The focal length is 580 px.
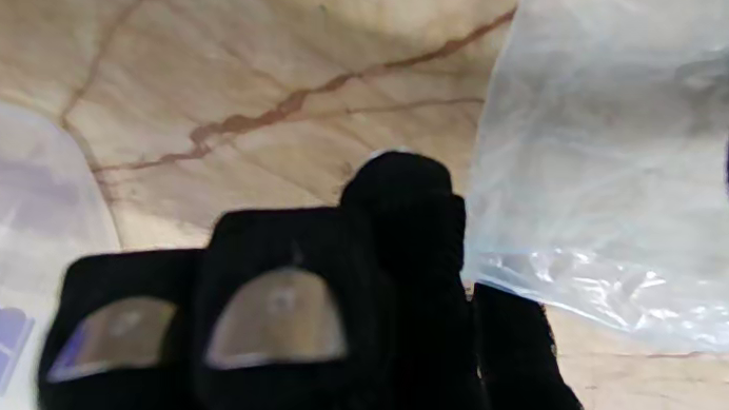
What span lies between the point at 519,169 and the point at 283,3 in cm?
6.0

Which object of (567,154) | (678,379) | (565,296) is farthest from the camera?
(678,379)

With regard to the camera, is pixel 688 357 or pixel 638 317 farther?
pixel 688 357

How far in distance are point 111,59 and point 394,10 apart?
0.06m

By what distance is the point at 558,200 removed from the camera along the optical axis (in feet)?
0.43

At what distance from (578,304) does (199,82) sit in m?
0.12

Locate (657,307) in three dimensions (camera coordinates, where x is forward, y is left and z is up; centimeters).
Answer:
(16.3, -8.6, -3.0)

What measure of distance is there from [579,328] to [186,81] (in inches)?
6.04

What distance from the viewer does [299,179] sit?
14.5 centimetres

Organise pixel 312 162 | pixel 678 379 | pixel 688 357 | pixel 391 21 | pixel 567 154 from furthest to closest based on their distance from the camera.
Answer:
1. pixel 678 379
2. pixel 688 357
3. pixel 312 162
4. pixel 567 154
5. pixel 391 21

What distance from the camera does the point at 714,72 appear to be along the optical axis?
0.09 meters

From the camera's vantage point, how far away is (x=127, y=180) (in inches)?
6.36

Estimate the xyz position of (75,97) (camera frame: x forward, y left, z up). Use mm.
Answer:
(131, 63, 24)

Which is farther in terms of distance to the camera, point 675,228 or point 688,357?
point 688,357

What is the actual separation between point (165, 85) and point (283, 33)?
0.03 meters

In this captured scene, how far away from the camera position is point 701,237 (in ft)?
0.44

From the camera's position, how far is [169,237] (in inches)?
7.51

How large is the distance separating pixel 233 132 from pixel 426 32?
2.18 inches

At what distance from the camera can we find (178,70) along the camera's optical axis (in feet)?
0.38

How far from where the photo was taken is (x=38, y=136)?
14.2cm

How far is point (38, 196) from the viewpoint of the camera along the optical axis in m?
0.14

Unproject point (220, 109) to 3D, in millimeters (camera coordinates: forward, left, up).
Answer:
(125, 30, 21)

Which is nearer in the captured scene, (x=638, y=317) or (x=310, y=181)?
(x=310, y=181)
